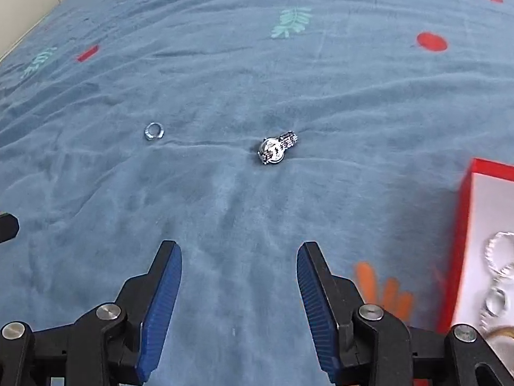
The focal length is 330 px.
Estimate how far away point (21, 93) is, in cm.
50.0
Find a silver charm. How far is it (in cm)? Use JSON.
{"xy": [271, 151], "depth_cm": 28.8}
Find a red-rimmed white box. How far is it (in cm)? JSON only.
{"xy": [492, 200], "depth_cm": 20.9}
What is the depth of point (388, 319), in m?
0.071
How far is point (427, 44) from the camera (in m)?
0.355
